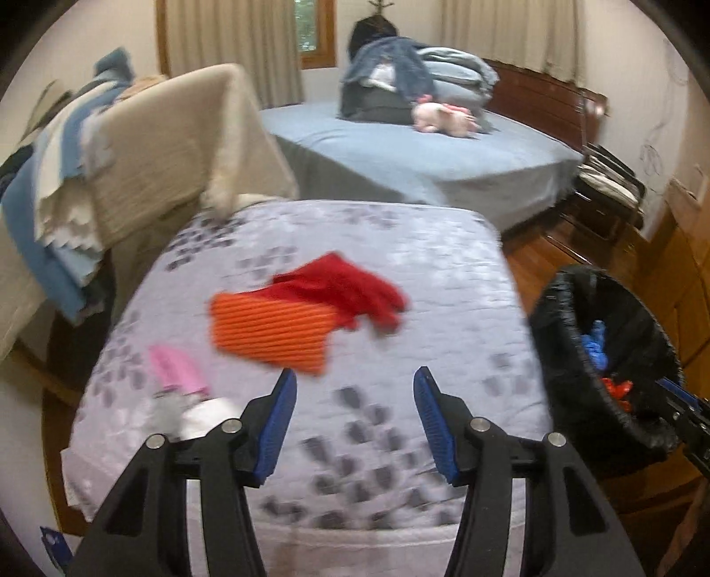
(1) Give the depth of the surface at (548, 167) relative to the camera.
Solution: approximately 1.031 m
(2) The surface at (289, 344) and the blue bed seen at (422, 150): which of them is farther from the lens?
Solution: the blue bed seen at (422, 150)
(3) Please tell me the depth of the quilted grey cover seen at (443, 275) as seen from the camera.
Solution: approximately 0.347 m
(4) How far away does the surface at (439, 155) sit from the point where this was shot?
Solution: approximately 0.780 m
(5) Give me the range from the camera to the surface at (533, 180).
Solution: approximately 0.992 m
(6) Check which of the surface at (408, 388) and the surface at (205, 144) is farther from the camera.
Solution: the surface at (205, 144)
